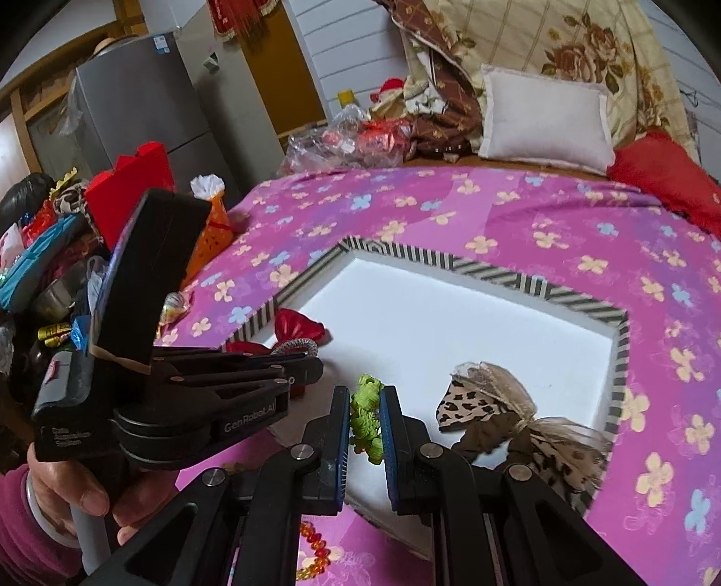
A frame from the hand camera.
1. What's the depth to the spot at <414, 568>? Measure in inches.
4.5 in
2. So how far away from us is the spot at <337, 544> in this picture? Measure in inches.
5.4 in
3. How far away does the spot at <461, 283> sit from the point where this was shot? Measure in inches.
11.2 in
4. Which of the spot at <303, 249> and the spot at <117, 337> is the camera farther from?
the spot at <303, 249>
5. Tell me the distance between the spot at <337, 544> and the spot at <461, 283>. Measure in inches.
10.2 in
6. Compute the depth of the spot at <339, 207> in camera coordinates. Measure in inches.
22.1 in
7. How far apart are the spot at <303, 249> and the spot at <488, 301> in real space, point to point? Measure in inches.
12.0 in
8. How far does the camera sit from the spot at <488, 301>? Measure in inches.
10.3 in
